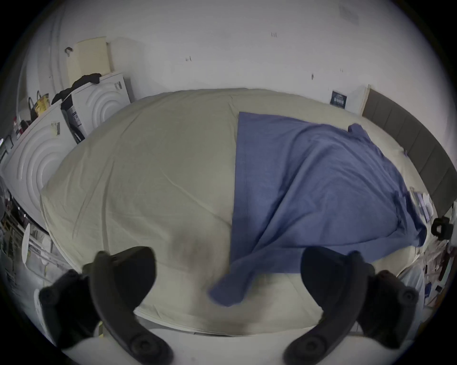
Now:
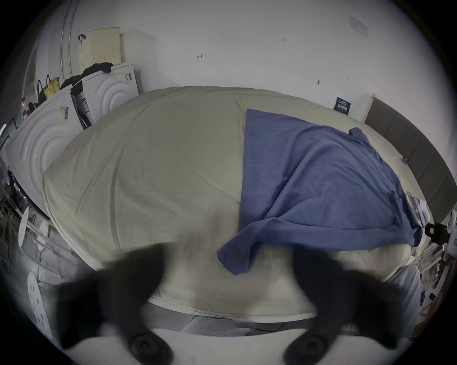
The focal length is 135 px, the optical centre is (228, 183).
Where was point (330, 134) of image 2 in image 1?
[329, 133]
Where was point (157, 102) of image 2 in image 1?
[148, 111]
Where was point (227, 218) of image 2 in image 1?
[218, 245]
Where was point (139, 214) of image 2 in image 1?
[130, 240]
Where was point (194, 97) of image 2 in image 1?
[184, 102]
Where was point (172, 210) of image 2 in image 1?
[161, 236]
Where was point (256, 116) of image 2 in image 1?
[249, 120]
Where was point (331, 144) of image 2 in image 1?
[330, 144]
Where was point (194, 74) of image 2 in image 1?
[185, 77]
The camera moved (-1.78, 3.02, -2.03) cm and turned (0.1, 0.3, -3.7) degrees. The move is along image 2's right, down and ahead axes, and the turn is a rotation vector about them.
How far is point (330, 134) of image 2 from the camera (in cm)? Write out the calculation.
Same point in image 1: (329, 133)
Lens distortion: too large to triangulate
Depth by eye ~ 37.9 cm
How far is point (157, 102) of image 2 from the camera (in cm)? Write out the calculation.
Same point in image 1: (148, 111)
Lens distortion: too large to triangulate
Depth by eye ~ 56.6 cm
